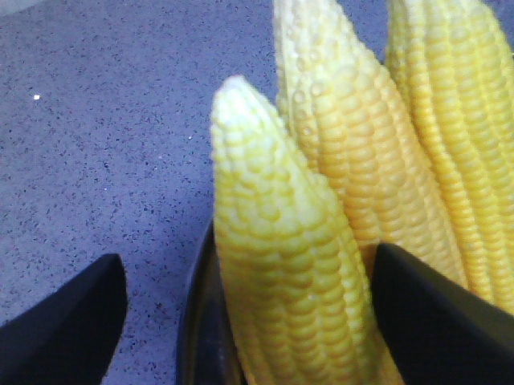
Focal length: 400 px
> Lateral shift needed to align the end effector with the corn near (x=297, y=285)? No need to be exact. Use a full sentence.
With respect to the gripper tips, the lateral displacement of the corn near (x=297, y=285) is 12mm to the right.
